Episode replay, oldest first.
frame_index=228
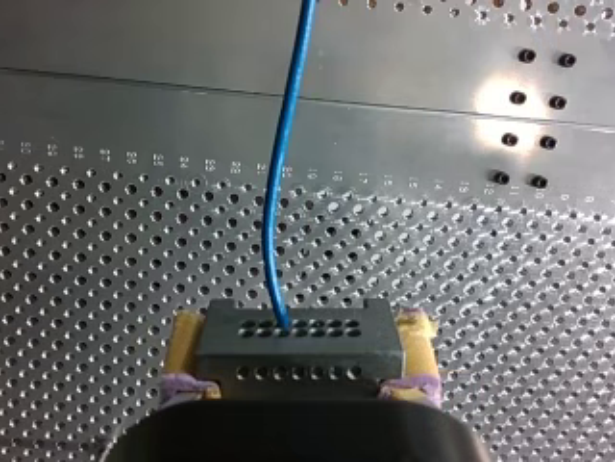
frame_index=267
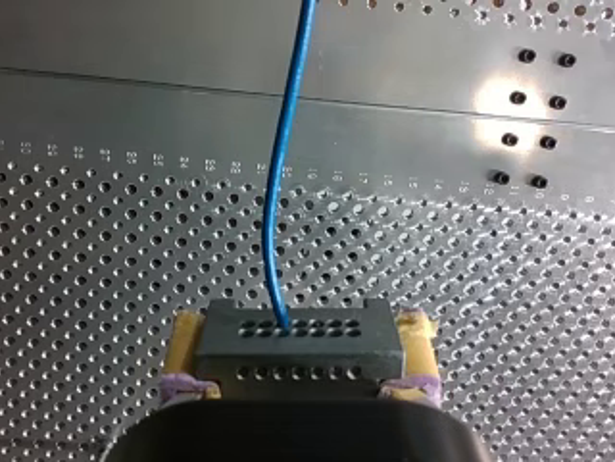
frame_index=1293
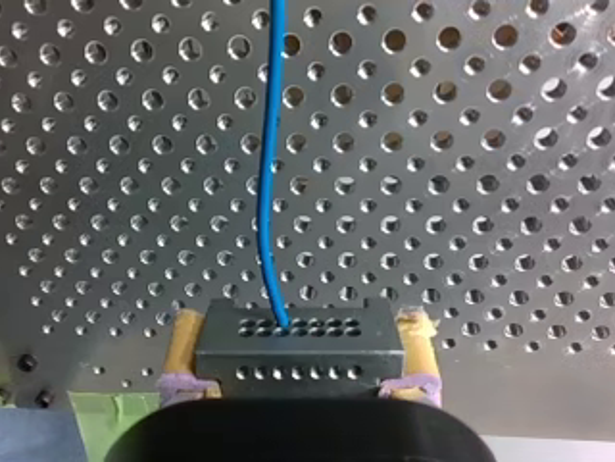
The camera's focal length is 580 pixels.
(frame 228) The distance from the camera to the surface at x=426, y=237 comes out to four hundred seventy millimetres.
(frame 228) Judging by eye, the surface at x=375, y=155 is four hundred forty-eight millimetres from the camera.
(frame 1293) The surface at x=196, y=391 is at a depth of one hundred eight millimetres.
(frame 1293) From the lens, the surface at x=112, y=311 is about three hundred seven millimetres away.
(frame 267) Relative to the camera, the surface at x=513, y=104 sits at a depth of four hundred forty millimetres.
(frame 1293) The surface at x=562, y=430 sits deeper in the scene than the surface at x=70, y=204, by forty-two millimetres.
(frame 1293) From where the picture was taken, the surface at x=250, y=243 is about two hundred seventy-five millimetres away.
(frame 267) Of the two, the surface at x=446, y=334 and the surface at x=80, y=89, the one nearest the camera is the surface at x=80, y=89.
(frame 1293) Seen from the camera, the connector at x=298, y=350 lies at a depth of one hundred seven millimetres.
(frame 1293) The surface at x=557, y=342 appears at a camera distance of two hundred eighty-five millimetres.
